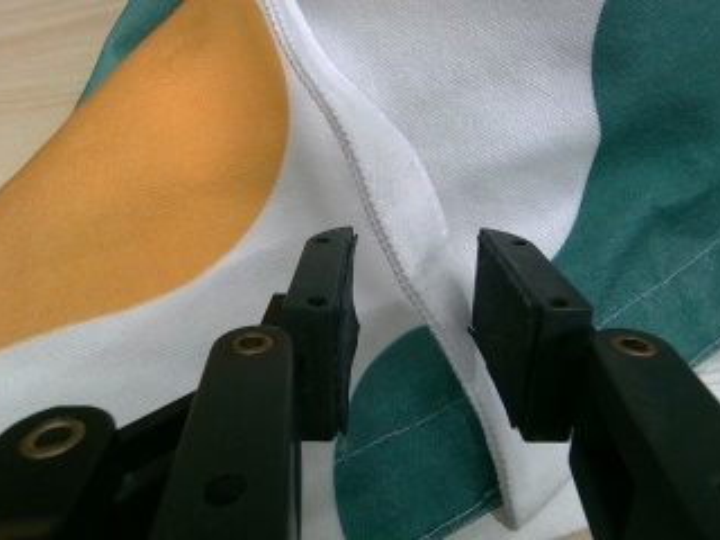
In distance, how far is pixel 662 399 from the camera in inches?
2.39

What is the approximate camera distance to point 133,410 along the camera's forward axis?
5.15 inches

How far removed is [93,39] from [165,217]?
0.337 feet

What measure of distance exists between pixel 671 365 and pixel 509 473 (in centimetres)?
5.1

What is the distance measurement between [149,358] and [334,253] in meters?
0.066

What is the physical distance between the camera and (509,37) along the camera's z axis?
134 mm

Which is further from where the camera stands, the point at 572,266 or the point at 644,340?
the point at 572,266

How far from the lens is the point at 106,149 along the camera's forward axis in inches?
4.99

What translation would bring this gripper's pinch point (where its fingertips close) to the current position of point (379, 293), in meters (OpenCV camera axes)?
(-0.010, 0.005, 0.026)

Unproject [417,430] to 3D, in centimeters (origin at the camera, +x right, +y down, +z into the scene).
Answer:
(1.6, 4.4, 13.4)

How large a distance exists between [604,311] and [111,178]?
0.135 meters

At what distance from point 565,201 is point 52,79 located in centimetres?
18.1

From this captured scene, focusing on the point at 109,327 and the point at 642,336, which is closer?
the point at 642,336

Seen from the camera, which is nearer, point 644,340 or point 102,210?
point 644,340

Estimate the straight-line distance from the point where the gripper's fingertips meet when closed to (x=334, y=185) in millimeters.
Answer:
42

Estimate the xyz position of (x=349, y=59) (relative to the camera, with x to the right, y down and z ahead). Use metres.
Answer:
(-0.003, -0.057, 0.132)

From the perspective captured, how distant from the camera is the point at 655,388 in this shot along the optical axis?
6.3 cm

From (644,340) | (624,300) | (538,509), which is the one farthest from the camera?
(624,300)

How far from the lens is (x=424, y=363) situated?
13.2cm

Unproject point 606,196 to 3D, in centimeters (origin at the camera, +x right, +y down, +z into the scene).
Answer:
(7.3, -2.2, 14.1)

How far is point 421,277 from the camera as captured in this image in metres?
0.110

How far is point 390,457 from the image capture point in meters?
0.132

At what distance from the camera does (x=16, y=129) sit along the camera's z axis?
17.3 centimetres

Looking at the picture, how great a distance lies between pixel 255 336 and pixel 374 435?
6.9 cm

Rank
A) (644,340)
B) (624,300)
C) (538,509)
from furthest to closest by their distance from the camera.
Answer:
(624,300), (538,509), (644,340)

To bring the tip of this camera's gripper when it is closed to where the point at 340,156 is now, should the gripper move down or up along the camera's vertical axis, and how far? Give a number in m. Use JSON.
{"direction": "up", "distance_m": 0.033}

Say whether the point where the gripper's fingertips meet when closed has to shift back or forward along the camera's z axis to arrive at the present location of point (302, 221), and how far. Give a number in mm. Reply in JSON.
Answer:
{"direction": "forward", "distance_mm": 28}
